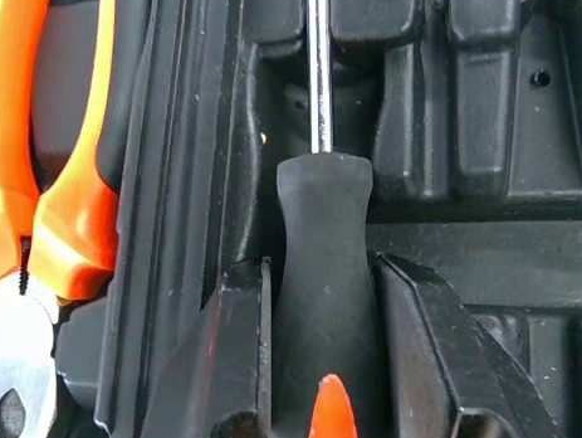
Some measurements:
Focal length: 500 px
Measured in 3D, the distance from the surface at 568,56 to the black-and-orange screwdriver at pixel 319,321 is 0.070 metres.
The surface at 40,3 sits 0.134 metres from the camera.
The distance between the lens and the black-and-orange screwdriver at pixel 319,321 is 0.079 metres.
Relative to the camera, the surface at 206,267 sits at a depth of 0.096 metres.
